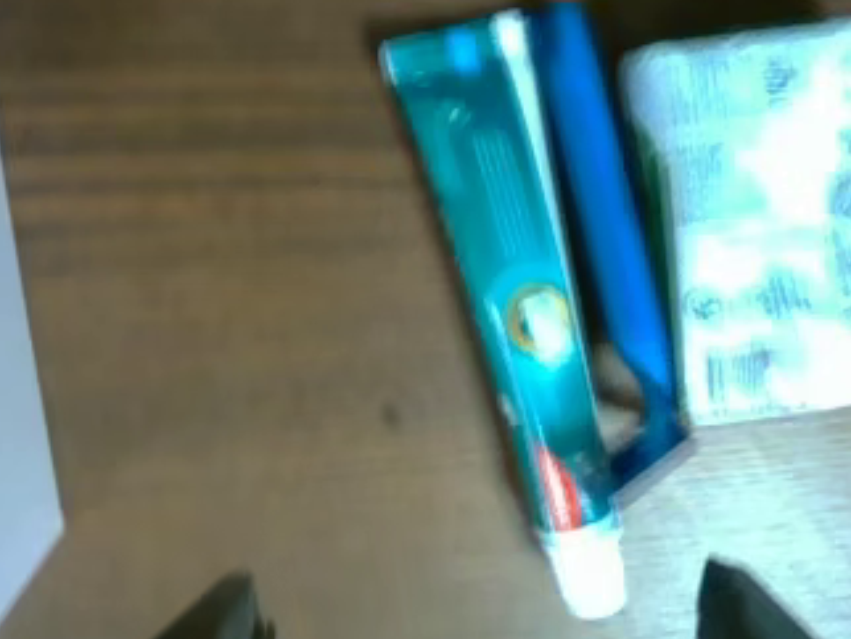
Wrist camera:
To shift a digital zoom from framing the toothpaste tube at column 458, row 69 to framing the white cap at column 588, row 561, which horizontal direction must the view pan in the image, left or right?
Right
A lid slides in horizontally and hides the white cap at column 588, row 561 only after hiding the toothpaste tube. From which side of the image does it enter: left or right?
Left
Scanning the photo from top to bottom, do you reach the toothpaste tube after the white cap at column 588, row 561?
No
